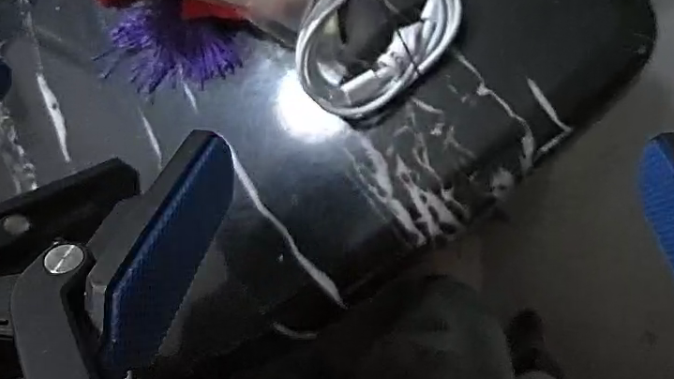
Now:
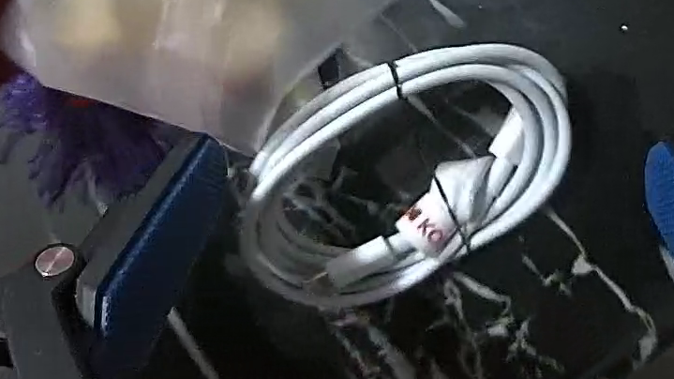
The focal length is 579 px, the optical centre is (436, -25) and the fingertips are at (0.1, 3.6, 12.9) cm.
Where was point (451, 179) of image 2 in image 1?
[404, 32]
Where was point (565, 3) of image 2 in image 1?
out of view
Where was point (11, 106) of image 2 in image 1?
[122, 36]
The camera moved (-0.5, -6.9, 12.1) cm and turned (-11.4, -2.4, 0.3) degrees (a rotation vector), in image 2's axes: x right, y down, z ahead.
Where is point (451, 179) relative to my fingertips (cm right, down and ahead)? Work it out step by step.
Match in image 1: (404, 32)
Lens distortion: small
Without the rotation = (404, 32) rotated by (11.4, 2.4, -0.3) degrees = (428, -83)
Parallax in y = -83 − 179 = -262 px
Pixels from centre = -83 − (-25) = -58 px
Depth = (focal length × move down − pixels from centre × move ahead) / parallax = (579 × (-6.9) − (-58) × 12.1) / (-262) = (-3995.1 − (-701.8)) / (-262) = -3293.3 / (-262) = 12.6 cm
Right of the camera ≈ 0.4 cm
Down from the camera ≈ 4.6 cm
From the fingertips = (right, down, depth) − fingertips = (0.4, 4.6, 12.6) − (0.1, 3.6, 12.9) = (0.3, 1.0, -0.3) cm
Is that point where the fingertips would close? yes
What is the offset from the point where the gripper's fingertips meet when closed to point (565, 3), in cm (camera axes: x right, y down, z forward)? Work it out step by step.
Match in image 1: out of view, so can't triangulate
Depth by eye ≈ 13.8 cm
Right of the camera = (x − centre x) × depth / focal length = (565 − 436) × 13.8 / 579 = 3.1 cm
Down from the camera = (y − centre y) × depth / focal length = (3 − (-25)) × 13.8 / 579 = 0.7 cm
From the fingertips = (right, down, depth) − fingertips = (3.1, 0.7, 13.8) − (0.1, 3.6, 12.9) = (3.0, -2.9, 0.9) cm
Is that point where the fingertips would close? no
